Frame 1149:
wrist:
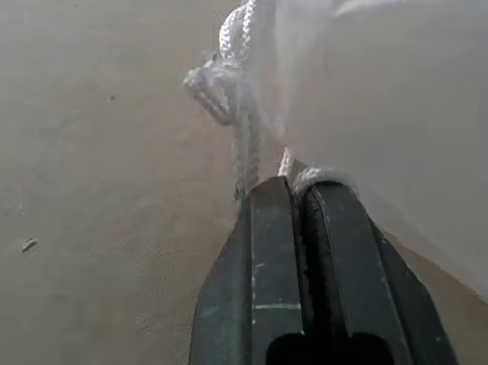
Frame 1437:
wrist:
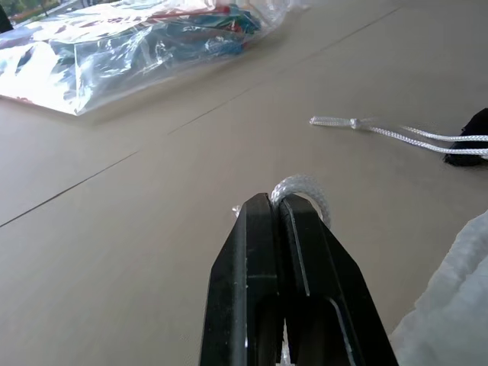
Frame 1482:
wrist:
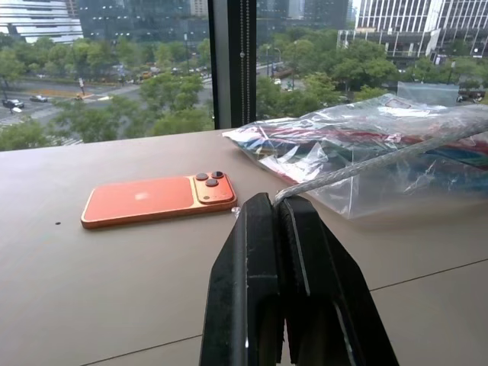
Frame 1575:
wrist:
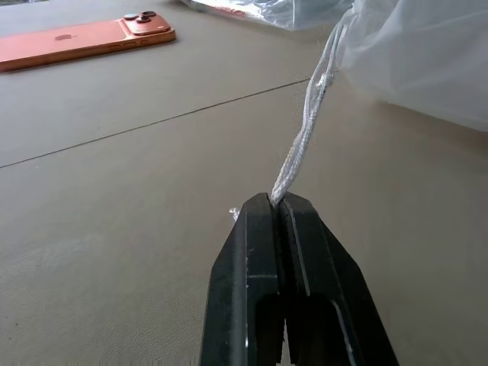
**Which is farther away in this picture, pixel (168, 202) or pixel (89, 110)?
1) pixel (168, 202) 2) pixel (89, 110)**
2) pixel (89, 110)

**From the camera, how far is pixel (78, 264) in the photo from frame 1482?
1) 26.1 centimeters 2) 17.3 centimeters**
1) 26.1 centimeters

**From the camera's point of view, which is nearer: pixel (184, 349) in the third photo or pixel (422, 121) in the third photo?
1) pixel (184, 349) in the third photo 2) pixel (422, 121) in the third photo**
1) pixel (184, 349) in the third photo

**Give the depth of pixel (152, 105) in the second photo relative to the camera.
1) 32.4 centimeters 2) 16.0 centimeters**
1) 32.4 centimeters

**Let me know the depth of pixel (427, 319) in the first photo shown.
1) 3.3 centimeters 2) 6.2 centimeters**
2) 6.2 centimeters

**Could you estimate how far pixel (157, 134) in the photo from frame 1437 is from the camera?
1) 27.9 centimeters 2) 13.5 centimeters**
1) 27.9 centimeters

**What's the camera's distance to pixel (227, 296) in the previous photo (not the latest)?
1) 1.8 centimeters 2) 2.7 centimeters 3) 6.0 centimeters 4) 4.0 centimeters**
3) 6.0 centimeters

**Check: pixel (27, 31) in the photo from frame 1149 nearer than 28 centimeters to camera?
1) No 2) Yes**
2) Yes

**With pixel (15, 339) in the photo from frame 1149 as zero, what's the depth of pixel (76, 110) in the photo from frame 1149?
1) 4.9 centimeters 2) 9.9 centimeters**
1) 4.9 centimeters

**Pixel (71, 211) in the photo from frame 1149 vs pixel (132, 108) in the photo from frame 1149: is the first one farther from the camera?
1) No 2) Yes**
1) No

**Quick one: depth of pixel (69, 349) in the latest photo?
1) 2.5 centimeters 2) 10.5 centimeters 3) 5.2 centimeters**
2) 10.5 centimeters

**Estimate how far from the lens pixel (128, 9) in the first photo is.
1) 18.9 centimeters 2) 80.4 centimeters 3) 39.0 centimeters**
1) 18.9 centimeters

